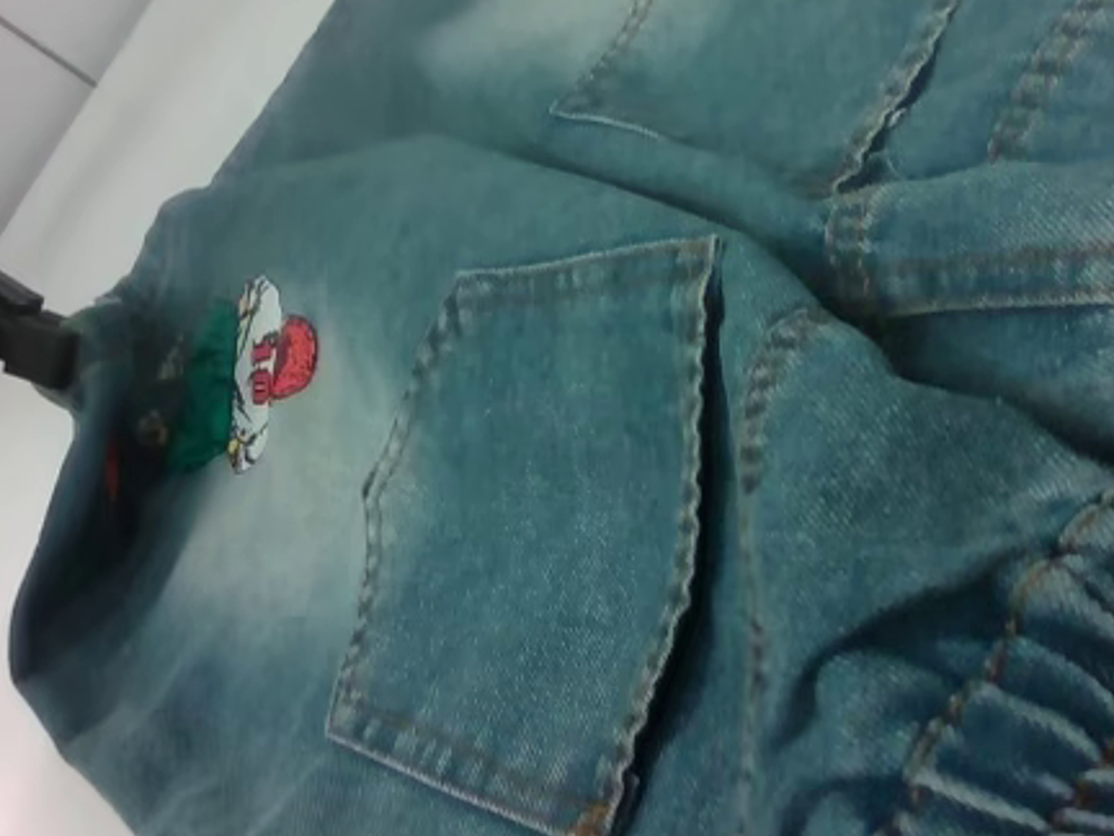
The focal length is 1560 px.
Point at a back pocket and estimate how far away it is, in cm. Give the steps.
Location: (532, 496)
Opposite edges: (486, 809), (571, 258)
Size in the image = √((571 − 486)² + (809 − 258)²) = 558 px
Physical size ≈ 11.5 cm
Depth = focal length × physical size / size in the image = 1560 × 11.5 / 558 = 32.2 cm
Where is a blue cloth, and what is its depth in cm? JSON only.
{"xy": [826, 488], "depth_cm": 24.2}
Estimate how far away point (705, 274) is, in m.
0.30
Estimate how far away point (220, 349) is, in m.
0.50
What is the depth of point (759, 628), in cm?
24.7
